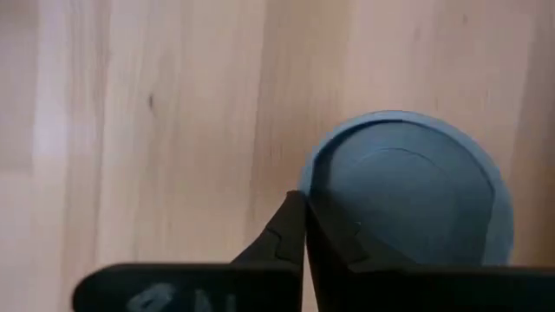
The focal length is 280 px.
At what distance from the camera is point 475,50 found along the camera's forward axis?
0.446 feet

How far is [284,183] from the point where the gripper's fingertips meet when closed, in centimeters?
3.6

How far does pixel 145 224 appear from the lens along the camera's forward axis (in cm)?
15.1

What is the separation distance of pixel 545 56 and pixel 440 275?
0.531 feet

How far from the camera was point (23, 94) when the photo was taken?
0.507ft

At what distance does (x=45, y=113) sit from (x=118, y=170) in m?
0.053

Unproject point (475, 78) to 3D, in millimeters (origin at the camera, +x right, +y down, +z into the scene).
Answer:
(99, -38, 136)

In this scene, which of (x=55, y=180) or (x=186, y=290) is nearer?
(x=186, y=290)

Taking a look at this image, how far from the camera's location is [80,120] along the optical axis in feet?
0.500

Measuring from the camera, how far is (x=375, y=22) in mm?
140

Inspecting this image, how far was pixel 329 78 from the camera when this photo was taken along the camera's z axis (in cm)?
14.2

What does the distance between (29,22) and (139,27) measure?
64mm

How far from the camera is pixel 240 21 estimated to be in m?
0.145

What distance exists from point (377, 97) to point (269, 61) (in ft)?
0.191

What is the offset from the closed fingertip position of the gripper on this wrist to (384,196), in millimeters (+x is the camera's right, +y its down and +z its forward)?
(32, -2, 0)

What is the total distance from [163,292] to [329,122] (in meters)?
0.122

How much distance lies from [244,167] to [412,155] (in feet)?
0.259

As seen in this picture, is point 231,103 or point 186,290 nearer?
point 186,290

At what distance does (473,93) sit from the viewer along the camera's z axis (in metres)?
0.136

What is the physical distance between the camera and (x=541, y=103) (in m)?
0.134

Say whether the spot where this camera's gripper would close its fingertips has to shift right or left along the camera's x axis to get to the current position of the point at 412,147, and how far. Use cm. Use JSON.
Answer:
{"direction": "right", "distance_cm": 4.3}

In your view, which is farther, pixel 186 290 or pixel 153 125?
pixel 153 125

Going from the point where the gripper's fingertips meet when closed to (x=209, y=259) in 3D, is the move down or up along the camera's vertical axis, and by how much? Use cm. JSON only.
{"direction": "down", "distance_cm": 3.7}

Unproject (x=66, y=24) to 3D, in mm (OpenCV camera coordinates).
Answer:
(-116, -73, 153)

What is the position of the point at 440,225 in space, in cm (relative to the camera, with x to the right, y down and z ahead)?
(6.4, 2.7, 10.8)
